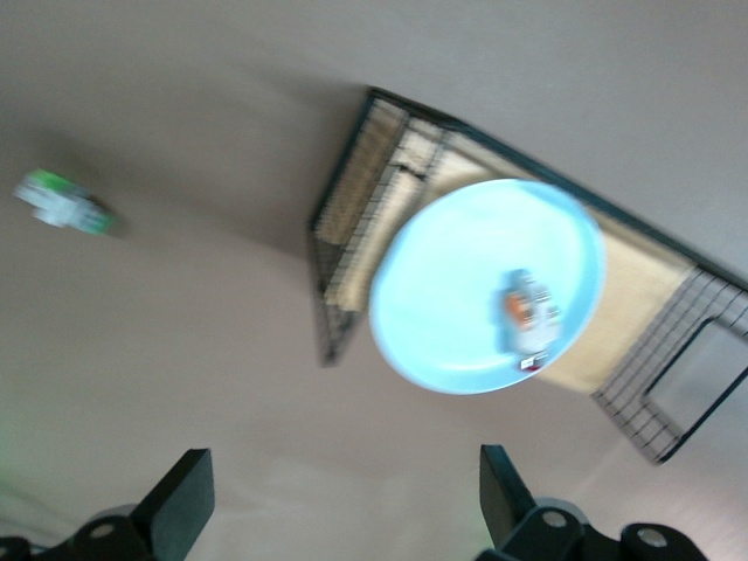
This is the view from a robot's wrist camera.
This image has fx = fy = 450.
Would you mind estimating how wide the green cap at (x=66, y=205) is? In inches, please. ~1.8in
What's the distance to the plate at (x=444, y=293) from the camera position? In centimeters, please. ~35.5cm
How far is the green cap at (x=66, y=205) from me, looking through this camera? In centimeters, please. ~40.3cm
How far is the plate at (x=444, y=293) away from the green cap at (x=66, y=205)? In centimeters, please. ~34.5cm
